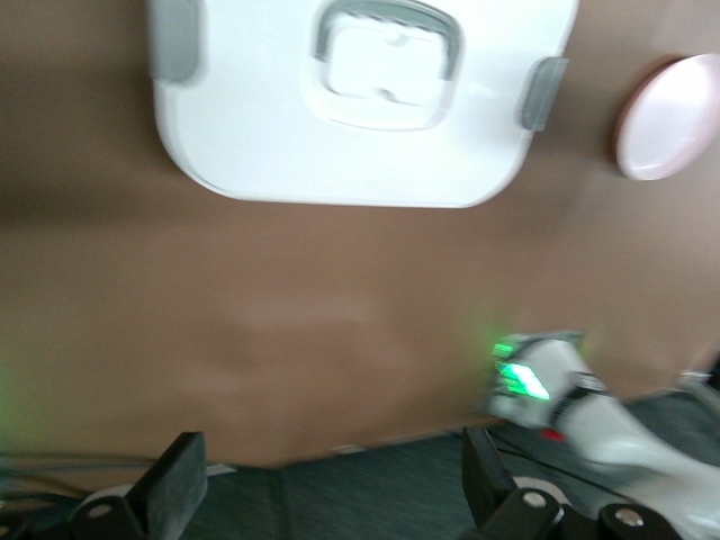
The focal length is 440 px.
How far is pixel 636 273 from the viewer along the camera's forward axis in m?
0.889

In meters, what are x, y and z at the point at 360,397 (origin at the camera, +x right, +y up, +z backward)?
(-0.006, -0.231, -0.819)

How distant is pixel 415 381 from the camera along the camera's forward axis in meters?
0.846

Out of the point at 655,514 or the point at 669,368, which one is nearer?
the point at 655,514

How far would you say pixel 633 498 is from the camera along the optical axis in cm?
61.6

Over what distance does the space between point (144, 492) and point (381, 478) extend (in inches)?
34.07

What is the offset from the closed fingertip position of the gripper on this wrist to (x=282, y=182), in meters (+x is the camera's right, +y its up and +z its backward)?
(-0.058, 0.140, -0.206)

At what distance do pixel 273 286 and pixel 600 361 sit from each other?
839 millimetres

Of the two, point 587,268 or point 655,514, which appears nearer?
point 655,514

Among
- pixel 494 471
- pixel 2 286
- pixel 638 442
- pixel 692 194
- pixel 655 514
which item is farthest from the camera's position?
pixel 692 194

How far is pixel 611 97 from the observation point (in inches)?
24.46

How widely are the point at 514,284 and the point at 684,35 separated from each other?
430 millimetres

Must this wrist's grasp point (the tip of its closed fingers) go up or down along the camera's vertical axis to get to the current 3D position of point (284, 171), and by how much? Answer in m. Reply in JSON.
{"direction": "up", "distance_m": 0.149}

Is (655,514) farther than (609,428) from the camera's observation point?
No

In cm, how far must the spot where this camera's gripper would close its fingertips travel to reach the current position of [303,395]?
62.6

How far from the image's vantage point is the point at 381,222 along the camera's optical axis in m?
0.613

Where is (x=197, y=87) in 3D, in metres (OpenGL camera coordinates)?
(-0.119, 0.135, -0.311)

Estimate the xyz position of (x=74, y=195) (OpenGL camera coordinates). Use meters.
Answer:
(-0.312, 0.086, -0.467)

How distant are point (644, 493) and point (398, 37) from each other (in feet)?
2.276

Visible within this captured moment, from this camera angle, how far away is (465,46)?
1.175 feet

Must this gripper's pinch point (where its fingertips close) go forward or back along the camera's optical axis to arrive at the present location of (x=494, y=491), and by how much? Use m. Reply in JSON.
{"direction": "back", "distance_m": 0.051}

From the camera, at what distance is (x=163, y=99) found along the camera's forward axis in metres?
0.312

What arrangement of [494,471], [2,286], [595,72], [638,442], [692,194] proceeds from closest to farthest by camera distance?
[494,471], [2,286], [595,72], [638,442], [692,194]

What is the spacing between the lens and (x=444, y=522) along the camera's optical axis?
0.854 meters

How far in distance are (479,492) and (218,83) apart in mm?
309

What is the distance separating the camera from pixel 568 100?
0.601 m

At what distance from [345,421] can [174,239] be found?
0.497 metres
